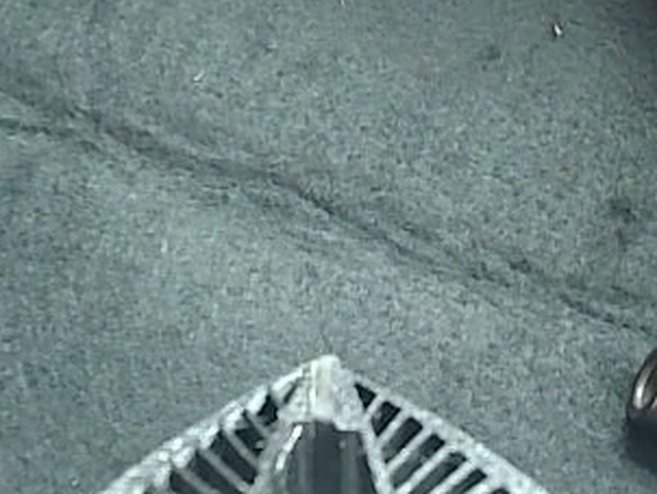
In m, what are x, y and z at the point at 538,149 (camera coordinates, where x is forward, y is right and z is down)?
(0.224, 0.048, -0.023)

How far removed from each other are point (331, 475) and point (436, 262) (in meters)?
0.086

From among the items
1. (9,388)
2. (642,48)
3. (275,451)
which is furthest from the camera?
(642,48)

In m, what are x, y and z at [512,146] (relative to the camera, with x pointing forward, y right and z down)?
(0.223, 0.042, -0.023)

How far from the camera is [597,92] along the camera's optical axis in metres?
0.235

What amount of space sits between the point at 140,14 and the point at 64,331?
74mm

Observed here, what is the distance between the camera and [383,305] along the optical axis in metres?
0.198

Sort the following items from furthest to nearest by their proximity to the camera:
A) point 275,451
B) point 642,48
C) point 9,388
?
point 642,48, point 9,388, point 275,451

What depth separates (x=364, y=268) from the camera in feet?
0.658

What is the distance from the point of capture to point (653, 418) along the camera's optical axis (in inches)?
7.53

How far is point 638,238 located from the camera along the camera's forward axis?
0.218 metres

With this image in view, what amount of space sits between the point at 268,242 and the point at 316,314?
0.058 ft

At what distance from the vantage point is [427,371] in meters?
0.193

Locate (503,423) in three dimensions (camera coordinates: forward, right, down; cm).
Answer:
(19.1, 3.4, 3.4)

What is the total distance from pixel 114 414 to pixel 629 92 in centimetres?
14.3

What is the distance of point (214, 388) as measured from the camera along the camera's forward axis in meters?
0.184

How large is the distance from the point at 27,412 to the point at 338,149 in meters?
0.081

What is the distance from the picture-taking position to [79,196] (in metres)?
0.196

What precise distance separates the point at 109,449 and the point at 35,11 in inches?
3.74

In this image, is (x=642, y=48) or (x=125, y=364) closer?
(x=125, y=364)

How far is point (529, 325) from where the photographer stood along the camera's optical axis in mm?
202
